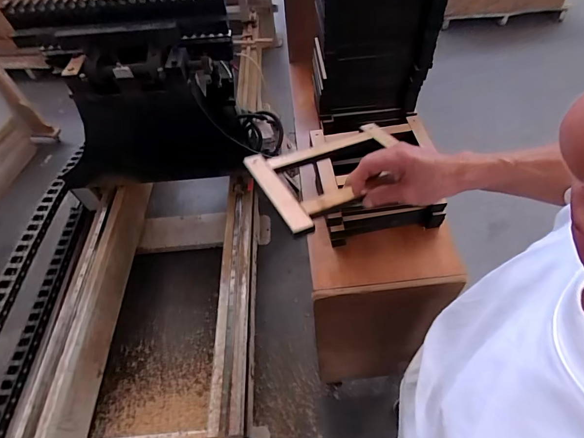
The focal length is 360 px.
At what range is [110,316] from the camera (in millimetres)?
1521

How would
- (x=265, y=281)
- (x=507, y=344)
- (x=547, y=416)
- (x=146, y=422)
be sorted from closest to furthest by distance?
1. (x=547, y=416)
2. (x=507, y=344)
3. (x=146, y=422)
4. (x=265, y=281)

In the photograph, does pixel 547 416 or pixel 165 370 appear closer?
pixel 547 416

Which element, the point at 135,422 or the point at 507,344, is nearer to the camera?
the point at 507,344

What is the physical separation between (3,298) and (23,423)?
1.478ft

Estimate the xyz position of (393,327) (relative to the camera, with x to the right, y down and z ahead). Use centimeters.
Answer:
(25.5, 27.1, 89.2)

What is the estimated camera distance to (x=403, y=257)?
76.7cm

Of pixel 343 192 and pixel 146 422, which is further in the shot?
pixel 146 422

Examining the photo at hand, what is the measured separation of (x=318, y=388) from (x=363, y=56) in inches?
49.13

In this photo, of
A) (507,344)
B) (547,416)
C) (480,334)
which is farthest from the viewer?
(480,334)

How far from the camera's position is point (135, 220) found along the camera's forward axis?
5.843ft

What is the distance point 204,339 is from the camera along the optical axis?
1.592 metres

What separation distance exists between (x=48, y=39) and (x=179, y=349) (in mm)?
1288

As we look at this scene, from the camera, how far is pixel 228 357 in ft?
4.028

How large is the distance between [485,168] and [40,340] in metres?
1.775

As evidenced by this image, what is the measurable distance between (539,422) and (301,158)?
43.6cm

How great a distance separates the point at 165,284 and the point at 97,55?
3.254 ft

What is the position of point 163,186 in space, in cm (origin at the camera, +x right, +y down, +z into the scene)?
(-64.6, -16.7, 185.8)

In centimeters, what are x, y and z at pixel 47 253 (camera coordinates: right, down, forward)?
(-115.9, 16.4, 178.9)

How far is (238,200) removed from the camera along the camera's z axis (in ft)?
5.559

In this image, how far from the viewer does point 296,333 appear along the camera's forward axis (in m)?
1.578

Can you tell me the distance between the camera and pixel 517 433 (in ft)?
0.605

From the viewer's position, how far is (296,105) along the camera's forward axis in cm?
110.7
